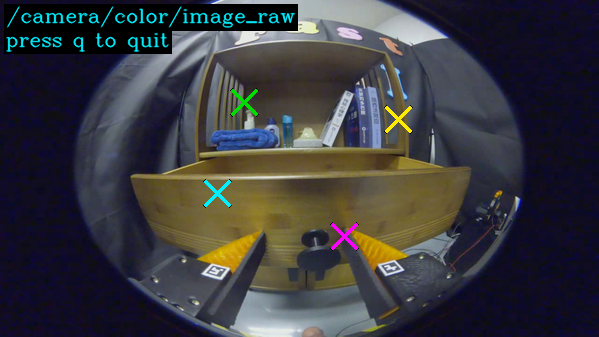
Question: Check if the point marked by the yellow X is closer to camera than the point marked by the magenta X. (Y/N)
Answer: N

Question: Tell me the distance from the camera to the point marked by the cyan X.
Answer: 5.2 in

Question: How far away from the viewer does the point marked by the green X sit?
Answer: 24.3 in

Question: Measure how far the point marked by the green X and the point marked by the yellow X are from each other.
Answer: 25.5 in

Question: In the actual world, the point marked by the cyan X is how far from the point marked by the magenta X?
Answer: 5.2 in

